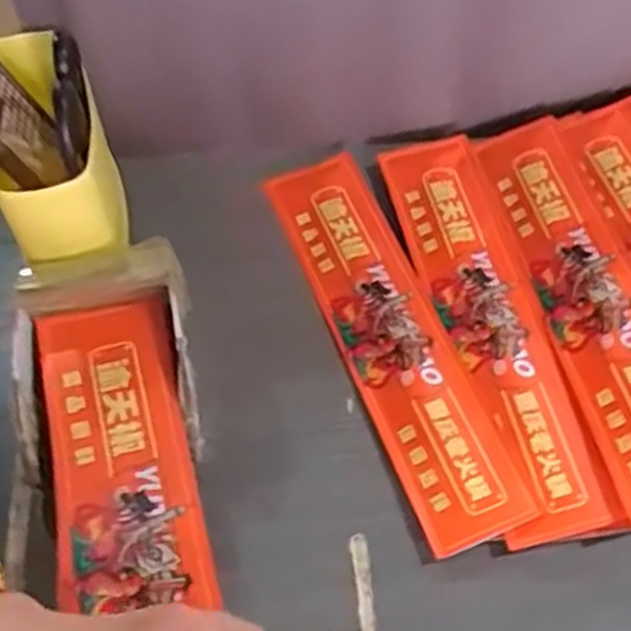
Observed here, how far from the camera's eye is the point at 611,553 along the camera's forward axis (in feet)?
1.613

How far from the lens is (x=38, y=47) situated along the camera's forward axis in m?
0.589

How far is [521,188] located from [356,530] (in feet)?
0.969

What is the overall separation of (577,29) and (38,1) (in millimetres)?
405

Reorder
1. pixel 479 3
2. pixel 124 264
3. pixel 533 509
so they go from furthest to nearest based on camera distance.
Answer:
pixel 479 3 > pixel 124 264 > pixel 533 509

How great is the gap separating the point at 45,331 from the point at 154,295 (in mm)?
74

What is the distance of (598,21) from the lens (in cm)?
59.7

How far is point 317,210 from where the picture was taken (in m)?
0.646

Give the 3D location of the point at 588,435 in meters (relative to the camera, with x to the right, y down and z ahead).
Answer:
(0.175, 0.076, 0.503)

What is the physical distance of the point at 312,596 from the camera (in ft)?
1.573

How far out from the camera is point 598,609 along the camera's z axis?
47.8cm

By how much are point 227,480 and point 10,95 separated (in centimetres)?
29.4

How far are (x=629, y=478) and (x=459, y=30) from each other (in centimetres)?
35.4

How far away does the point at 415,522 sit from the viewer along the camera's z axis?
0.499 metres

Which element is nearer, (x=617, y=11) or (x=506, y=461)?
(x=506, y=461)

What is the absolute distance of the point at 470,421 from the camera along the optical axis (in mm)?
526

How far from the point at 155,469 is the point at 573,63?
43.6 cm

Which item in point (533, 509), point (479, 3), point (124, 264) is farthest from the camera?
point (479, 3)

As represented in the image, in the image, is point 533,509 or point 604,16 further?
point 604,16

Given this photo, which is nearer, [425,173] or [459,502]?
[459,502]

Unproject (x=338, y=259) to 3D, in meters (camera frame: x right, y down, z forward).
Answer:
(0.019, -0.041, 0.617)

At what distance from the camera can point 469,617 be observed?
0.479m

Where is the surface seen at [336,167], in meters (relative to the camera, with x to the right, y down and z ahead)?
(0.019, -0.120, 0.671)
